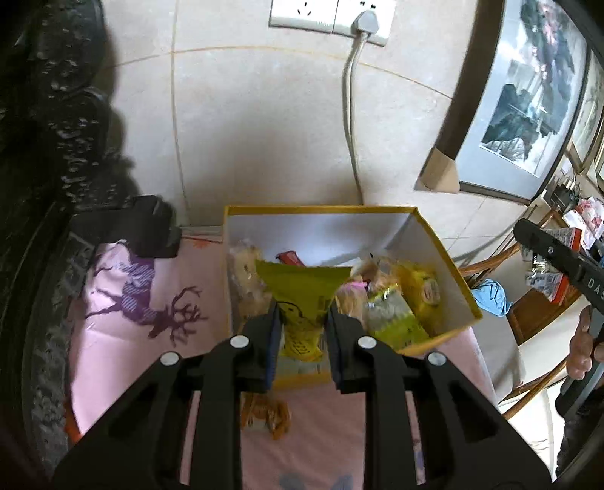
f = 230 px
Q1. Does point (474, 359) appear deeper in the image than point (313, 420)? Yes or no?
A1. Yes

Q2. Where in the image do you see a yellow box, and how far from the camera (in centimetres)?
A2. (446, 271), 31.0 centimetres

